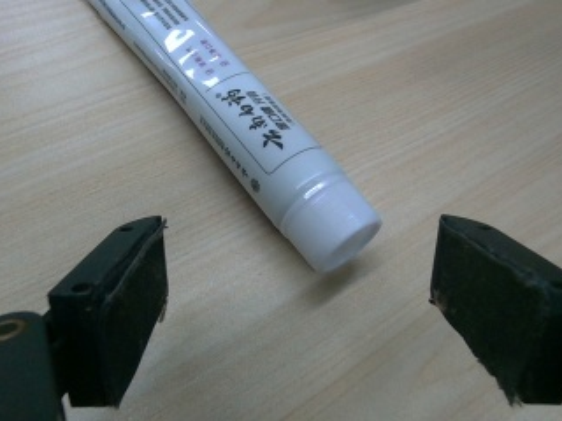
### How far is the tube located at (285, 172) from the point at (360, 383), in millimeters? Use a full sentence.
The 3D distance between the tube located at (285, 172) and the point at (360, 383) comes to 70 millimeters.

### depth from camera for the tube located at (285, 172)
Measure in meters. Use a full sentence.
In this image, the depth of the tube located at (285, 172) is roughly 0.123 meters.

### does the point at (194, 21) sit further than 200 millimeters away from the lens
no

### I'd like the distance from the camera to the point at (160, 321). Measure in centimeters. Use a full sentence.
Measured from the camera, the point at (160, 321) is 11.9 centimeters away.

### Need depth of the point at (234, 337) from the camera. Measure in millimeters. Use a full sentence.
The z-distance from the camera to the point at (234, 337) is 120 millimeters.

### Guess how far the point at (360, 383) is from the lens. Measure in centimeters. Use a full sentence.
In camera coordinates, the point at (360, 383) has a depth of 11.8 centimeters.

